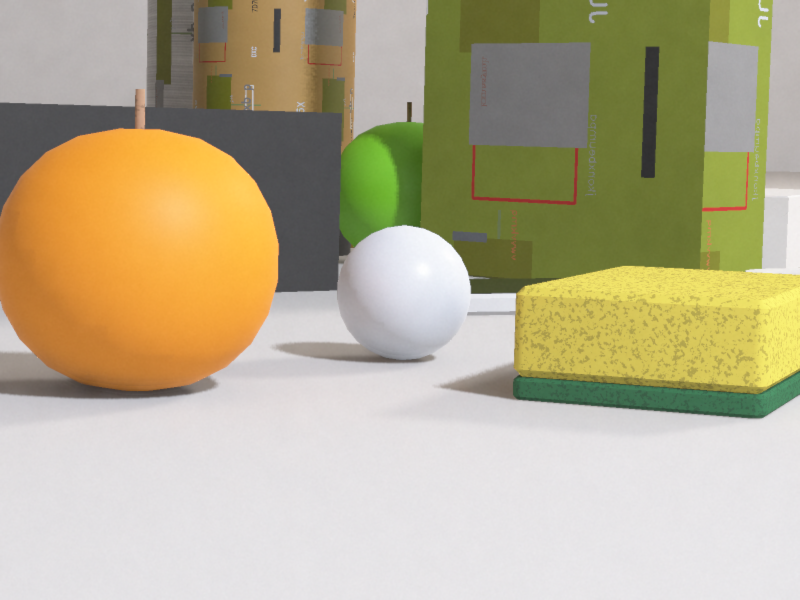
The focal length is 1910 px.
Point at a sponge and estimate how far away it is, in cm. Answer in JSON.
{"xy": [661, 341], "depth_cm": 47.4}
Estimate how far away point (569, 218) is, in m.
0.87
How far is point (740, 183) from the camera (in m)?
0.85
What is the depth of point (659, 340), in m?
0.47
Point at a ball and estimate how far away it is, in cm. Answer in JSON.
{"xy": [403, 292], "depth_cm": 54.9}
